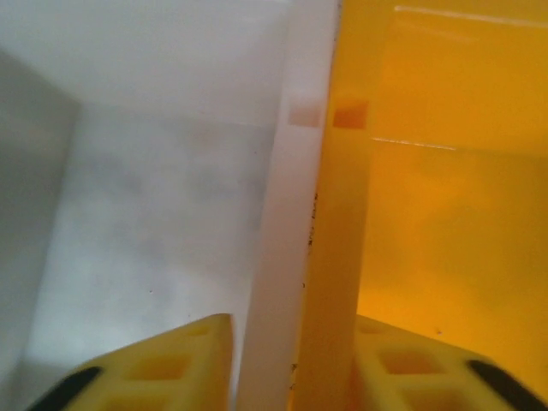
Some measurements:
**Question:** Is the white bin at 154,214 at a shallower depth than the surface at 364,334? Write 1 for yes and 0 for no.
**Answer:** 0

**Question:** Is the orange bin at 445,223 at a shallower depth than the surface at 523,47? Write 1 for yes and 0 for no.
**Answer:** 0

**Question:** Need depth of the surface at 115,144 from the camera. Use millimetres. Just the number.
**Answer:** 155

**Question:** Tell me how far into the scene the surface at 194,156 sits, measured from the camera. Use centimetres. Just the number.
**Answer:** 15.2

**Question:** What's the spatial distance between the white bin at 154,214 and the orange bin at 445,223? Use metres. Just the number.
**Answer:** 0.128

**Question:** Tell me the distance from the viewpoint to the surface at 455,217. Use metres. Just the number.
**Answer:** 0.143

